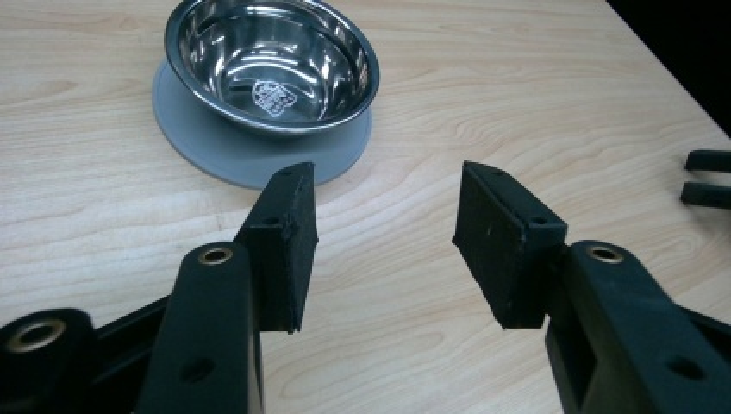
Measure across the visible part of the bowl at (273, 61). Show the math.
Physical size ≈ 13.0 cm
Edges: (173, 68), (378, 68)
Size in the image = 378 - 173 = 205 px
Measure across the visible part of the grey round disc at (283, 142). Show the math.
Physical size ≈ 13.8 cm
Edges: (155, 112), (355, 160)
Size in the image = √((355 - 155)² + (160 - 112)²) = 206 px
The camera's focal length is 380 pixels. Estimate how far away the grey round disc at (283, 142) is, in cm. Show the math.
Distance = focal length · physical size / size in the image = 380 · 13.8 / 206 = 25.5 cm
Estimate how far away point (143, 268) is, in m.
0.205
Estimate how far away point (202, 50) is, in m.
0.252
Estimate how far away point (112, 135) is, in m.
0.234
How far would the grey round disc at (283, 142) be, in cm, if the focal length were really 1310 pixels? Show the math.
Distance = focal length · physical size / size in the image = 1310 · 13.8 / 206 = 87.8 cm
